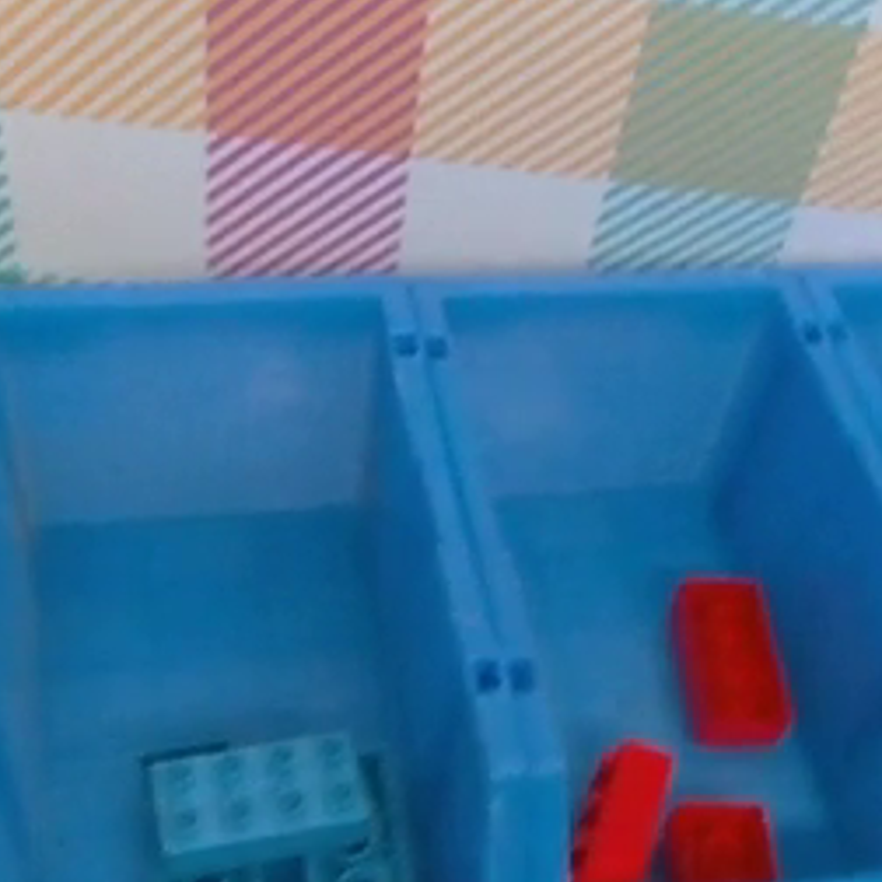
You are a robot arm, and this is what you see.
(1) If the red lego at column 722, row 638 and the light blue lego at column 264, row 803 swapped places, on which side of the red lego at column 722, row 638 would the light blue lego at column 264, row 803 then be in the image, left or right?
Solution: right
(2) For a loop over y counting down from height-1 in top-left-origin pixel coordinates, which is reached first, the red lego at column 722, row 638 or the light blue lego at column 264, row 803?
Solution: the light blue lego
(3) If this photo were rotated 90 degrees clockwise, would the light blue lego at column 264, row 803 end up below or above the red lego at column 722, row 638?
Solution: above
